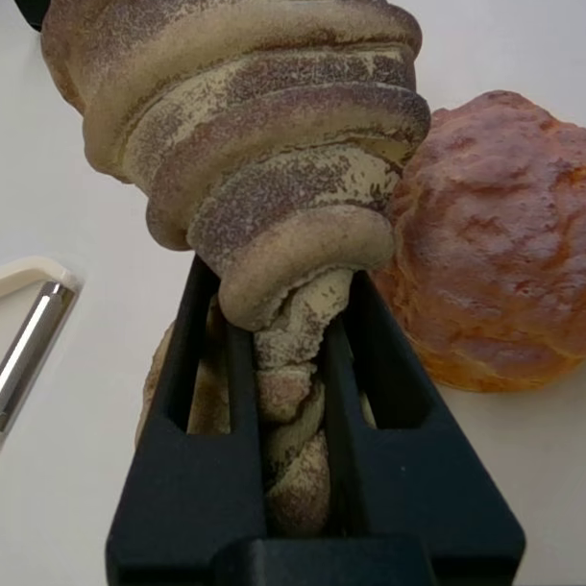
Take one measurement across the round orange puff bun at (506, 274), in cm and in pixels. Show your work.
Real size ≈ 6.9 cm
Endpoints: (451, 387), (578, 127)
Size in pixels = √((578 − 451)² + (387 − 127)²) = 289 px
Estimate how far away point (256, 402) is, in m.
0.086
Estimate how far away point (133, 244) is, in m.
0.226
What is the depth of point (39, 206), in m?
0.249
